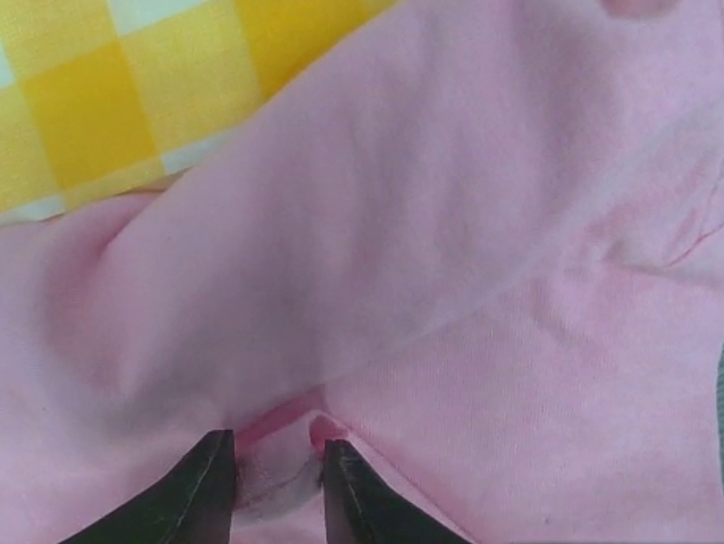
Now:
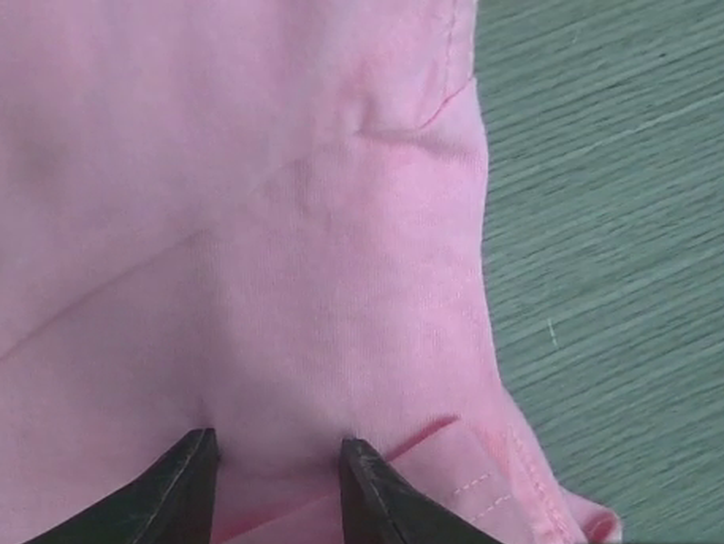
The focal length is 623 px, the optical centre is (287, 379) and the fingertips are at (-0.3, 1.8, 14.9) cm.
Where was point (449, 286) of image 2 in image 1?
[677, 397]
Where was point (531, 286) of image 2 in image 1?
out of view
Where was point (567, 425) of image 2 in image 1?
out of view
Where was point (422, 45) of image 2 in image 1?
[683, 197]
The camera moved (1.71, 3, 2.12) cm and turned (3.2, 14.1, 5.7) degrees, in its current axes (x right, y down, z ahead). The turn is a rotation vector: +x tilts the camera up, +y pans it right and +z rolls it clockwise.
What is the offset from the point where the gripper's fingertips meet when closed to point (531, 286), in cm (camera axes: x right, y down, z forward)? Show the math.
Same point in image 1: out of view, so can't triangulate
Estimated depth ≈ 16.5 cm
Right of the camera = (x − centre x) × depth ÷ focal length = (531 − 287) × 16.5 ÷ 623 = 6.5 cm
Down from the camera = (y − centre y) × depth ÷ focal length = (286 − 379) × 16.5 ÷ 623 = -2.5 cm
From the fingertips = (right, down, depth) − fingertips = (6.5, -2.5, 16.5) − (-0.3, 1.8, 14.9) = (6.8, -4.3, 1.6) cm
Between the fingers? no
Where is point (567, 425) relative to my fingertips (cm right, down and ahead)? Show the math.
Same point in image 1: out of view, so can't triangulate
Estimated depth ≈ 17.6 cm
Right of the camera = (x − centre x) × depth ÷ focal length = (567 − 287) × 17.6 ÷ 623 = 7.9 cm
Down from the camera = (y − centre y) × depth ÷ focal length = (425 − 379) × 17.6 ÷ 623 = 1.3 cm
From the fingertips = (right, down, depth) − fingertips = (7.9, 1.3, 17.6) − (-0.3, 1.8, 14.9) = (8.2, -0.5, 2.7) cm
Between the fingers? no
